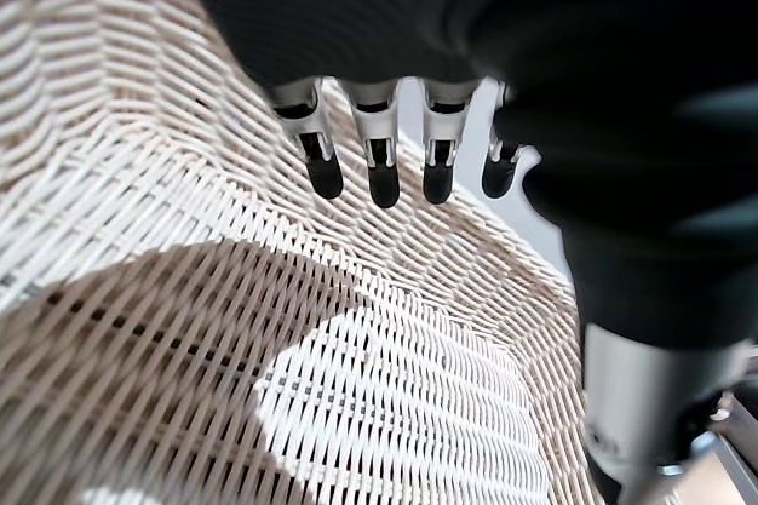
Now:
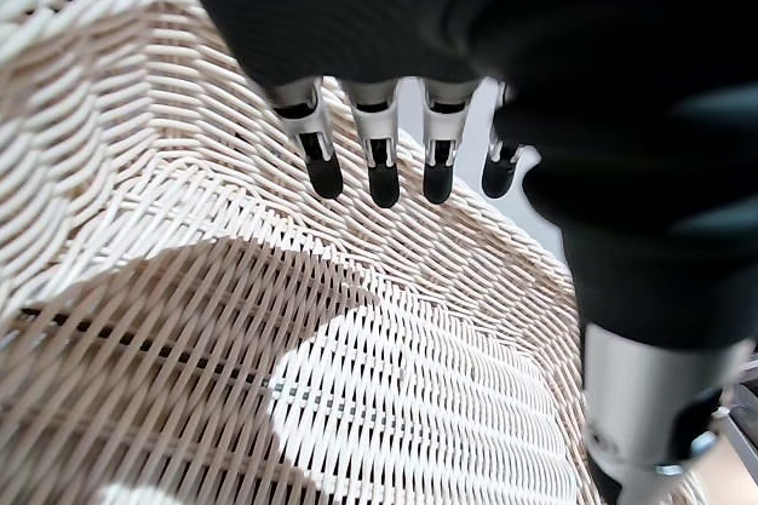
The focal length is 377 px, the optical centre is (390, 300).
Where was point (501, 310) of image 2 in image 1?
[477, 300]
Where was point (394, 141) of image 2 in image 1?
on the gripper
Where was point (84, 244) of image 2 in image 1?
[19, 198]
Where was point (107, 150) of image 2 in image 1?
[51, 103]
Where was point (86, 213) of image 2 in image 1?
[23, 167]
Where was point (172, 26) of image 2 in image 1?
out of view
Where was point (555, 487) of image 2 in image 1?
[525, 480]
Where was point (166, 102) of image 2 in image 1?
[120, 60]
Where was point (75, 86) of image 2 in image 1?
[14, 28]
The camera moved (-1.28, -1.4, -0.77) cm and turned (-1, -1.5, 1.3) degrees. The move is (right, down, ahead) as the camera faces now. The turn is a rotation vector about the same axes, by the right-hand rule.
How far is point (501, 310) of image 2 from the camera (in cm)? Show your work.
In image 1: (477, 300)
Lens distortion: small
Corrected for the turn = (477, 300) rotated by (1, 1.5, -1.3) degrees = (487, 291)
Disparity in y = 291 - 310 = -19 px
Pixels from centre = 291 - 300 = -9 px
Depth = (focal length × move down - pixels from centre × move ahead) / disparity = (377 × (-1.4) - (-9) × (-0.77)) / (-19) = (-527.8 - 6.93) / (-19) = -534.73 / (-19) = 28.1 cm
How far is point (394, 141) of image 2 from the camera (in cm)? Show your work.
In image 1: it moves with the camera, so can't triangulate
Depth ≈ 13.0 cm
